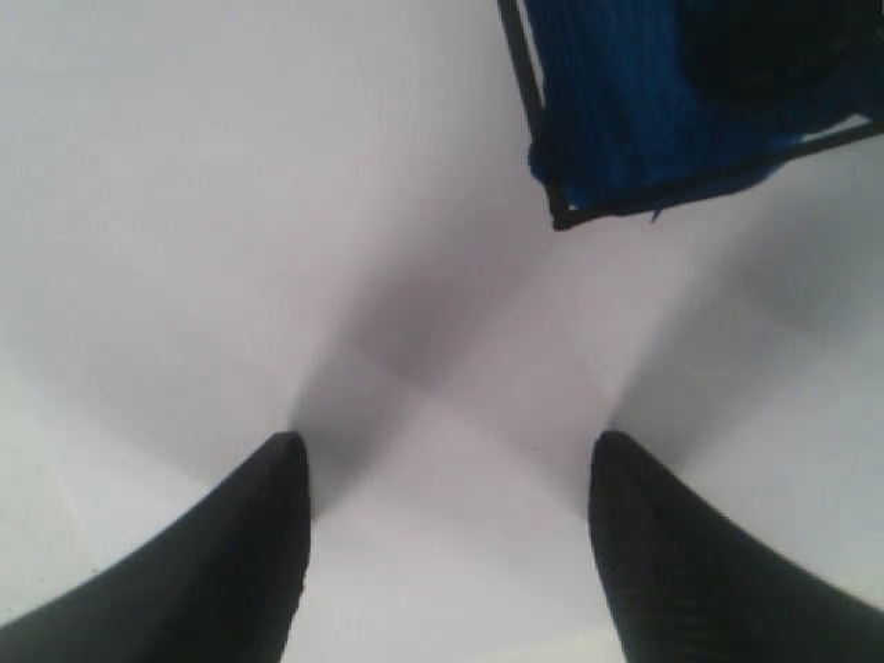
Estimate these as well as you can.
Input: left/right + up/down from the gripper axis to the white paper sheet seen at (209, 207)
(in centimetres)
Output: Left 4.0 centimetres, up 4.7 centimetres.
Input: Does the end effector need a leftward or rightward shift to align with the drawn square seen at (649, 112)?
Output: Right.
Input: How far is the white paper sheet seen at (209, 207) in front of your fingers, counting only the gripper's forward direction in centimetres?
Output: 1.0 centimetres.
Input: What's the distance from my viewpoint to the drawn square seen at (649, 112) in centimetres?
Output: 10.1 centimetres.
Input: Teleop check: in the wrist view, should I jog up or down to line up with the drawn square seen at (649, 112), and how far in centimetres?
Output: Up 6.2 centimetres.
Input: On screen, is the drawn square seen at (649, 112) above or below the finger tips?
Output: Above.
